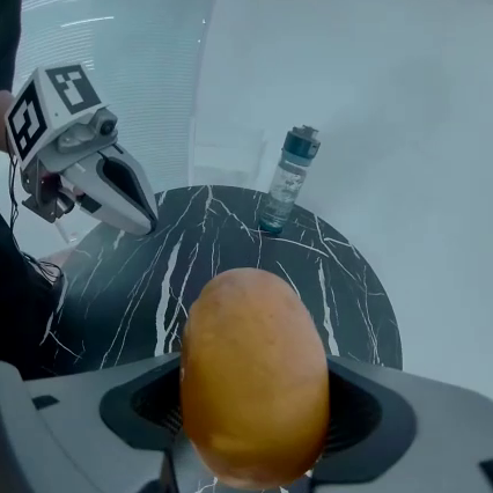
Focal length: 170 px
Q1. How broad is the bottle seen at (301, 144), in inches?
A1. 2.5

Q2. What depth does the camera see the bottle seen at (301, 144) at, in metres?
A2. 0.295

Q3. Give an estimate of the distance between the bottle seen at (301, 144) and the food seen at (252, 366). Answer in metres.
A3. 0.375

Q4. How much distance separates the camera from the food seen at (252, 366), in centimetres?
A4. 5.9

